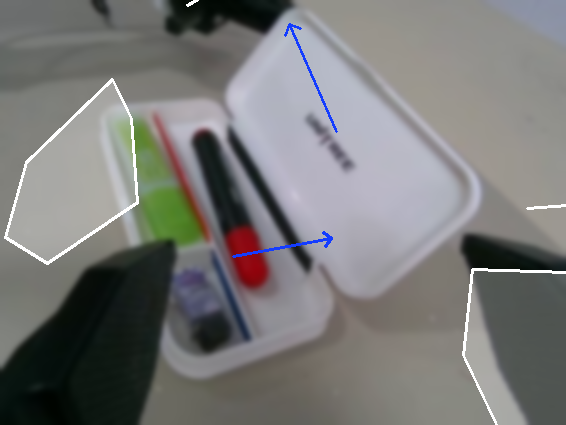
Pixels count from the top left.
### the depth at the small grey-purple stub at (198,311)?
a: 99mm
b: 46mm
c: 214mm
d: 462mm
c

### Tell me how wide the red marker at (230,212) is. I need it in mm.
18mm.

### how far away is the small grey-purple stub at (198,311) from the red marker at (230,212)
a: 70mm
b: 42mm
a

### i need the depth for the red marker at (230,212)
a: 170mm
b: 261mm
b

